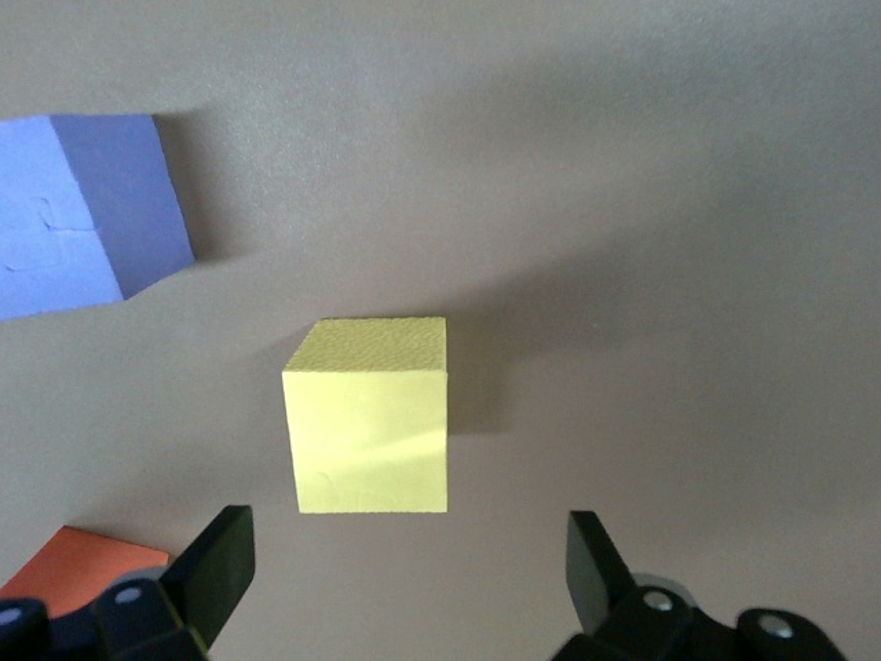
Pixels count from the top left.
Before grasping the orange block at 83,565, what lateral and vertical alignment move is needed? 7.0 inches left, 2.6 inches down.
What's the straight-line gap from fingertip to the purple block at 90,212? 5.8 inches.
How far apart sideways are the gripper tips and the yellow block at 369,420, and in what direction? 0.7 inches left.
find the forward offset of the orange block at 83,565 from the fingertips along the gripper's pointing direction 4.2 inches.
quick one: wrist camera frame, up or down for the fingers to point at the yellow block at 369,420 Up.
